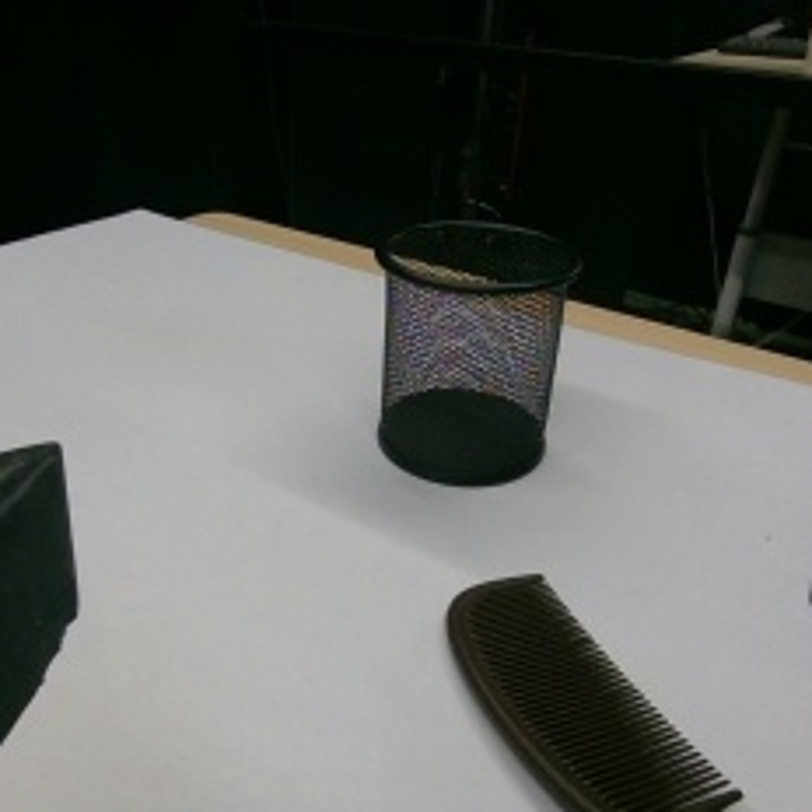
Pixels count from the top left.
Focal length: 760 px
<question>What does the cup at <505, 288> measure across?
1) 133 millimeters
2) 432 millimeters
3) 74 millimeters
4) 240 millimeters</question>
<answer>3</answer>
<question>How long is the cup at <505, 288> from one end to the other?
1) 126 millimeters
2) 251 millimeters</question>
<answer>1</answer>
<question>Which lies at a shorter distance from the camera: the comb or the cup at <505, 288>?
1) the cup
2) the comb</question>
<answer>2</answer>
